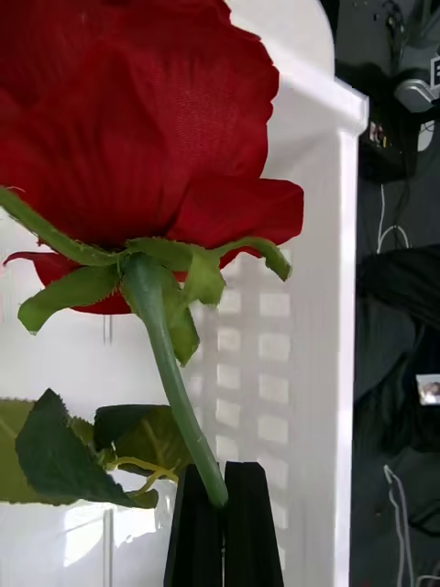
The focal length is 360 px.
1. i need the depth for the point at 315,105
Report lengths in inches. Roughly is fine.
The point at 315,105 sits about 6 in away.
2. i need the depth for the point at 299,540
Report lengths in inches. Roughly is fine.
The point at 299,540 sits about 8 in away.
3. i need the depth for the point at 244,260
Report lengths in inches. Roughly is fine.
The point at 244,260 sits about 9 in away.
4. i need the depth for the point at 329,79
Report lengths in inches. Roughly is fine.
The point at 329,79 sits about 7 in away.
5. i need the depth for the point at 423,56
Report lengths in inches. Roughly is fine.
The point at 423,56 sits about 53 in away.
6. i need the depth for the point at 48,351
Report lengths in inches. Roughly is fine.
The point at 48,351 sits about 8 in away.
